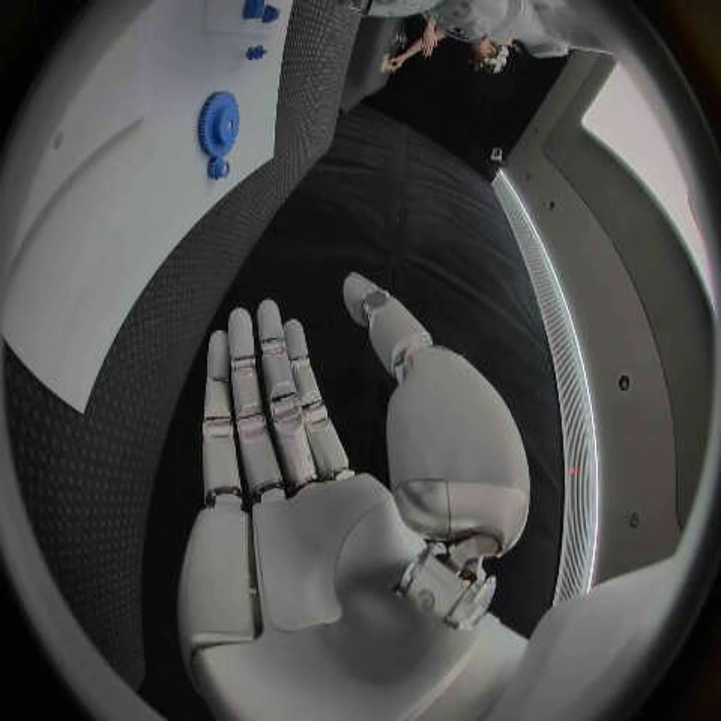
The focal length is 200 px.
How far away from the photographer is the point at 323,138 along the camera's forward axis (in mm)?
469

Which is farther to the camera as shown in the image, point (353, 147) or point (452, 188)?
point (452, 188)

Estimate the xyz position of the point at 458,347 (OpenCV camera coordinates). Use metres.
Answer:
(0.486, -0.045, 0.872)

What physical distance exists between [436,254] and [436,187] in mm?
795

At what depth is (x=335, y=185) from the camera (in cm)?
101.0

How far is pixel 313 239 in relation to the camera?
0.809 metres

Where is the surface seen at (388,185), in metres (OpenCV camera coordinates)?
(0.224, -0.945, 1.162)

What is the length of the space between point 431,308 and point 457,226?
80.0cm

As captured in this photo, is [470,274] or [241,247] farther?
[470,274]

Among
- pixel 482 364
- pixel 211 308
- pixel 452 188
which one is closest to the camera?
pixel 211 308

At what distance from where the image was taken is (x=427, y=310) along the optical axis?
2.914 ft

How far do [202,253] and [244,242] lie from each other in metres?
0.116

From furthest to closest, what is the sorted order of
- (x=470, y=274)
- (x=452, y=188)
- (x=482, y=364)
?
1. (x=452, y=188)
2. (x=470, y=274)
3. (x=482, y=364)

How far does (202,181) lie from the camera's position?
15.1 centimetres

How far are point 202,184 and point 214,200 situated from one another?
0.032 meters

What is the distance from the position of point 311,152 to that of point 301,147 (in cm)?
9.1

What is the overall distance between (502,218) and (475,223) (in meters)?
0.826

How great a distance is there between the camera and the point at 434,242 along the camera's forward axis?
1.085m

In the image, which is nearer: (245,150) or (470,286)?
(245,150)

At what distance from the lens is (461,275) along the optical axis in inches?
41.75

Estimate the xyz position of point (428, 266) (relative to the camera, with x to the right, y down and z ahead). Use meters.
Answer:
(0.393, -0.399, 0.993)

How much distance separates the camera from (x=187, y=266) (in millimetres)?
183

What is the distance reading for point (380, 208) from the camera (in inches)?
41.15
